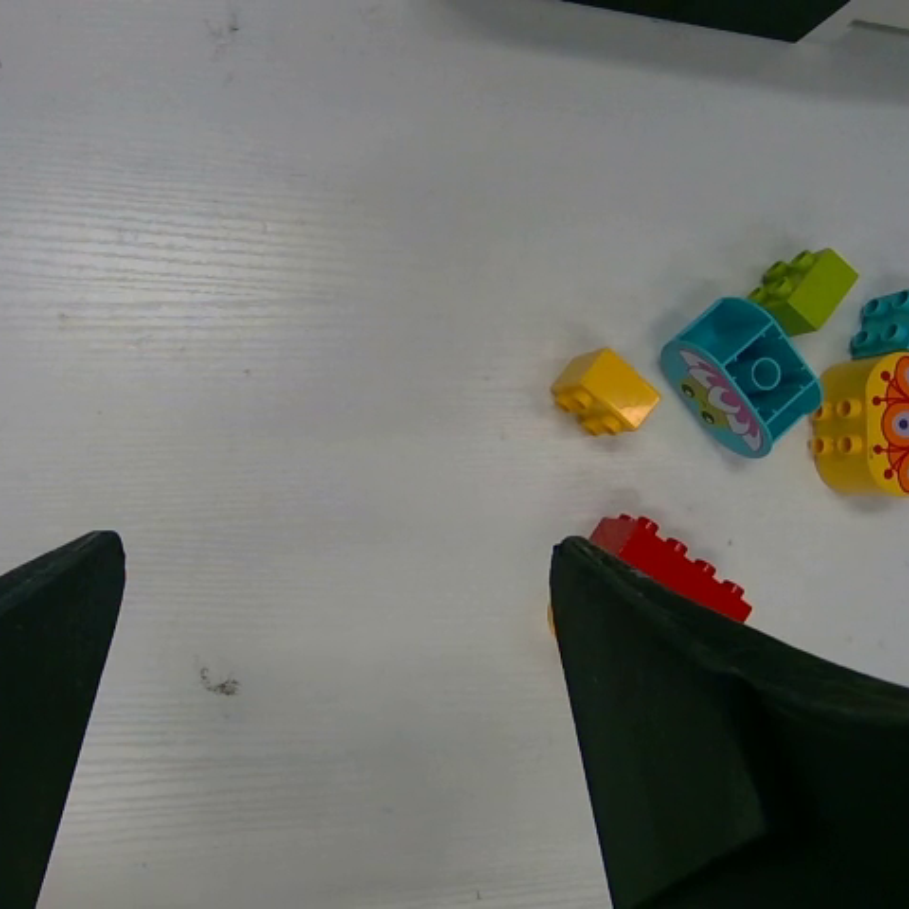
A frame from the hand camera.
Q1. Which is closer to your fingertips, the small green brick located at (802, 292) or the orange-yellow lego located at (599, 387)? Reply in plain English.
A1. That would be the orange-yellow lego.

